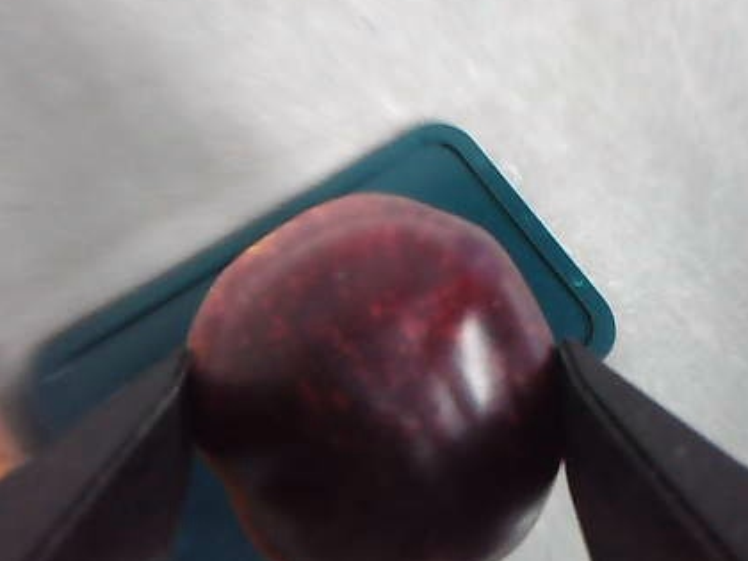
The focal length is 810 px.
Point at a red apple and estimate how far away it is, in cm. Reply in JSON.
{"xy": [373, 385], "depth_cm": 9.9}
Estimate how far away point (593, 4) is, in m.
0.53
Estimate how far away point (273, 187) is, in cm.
44.5
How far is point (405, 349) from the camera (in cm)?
10.0
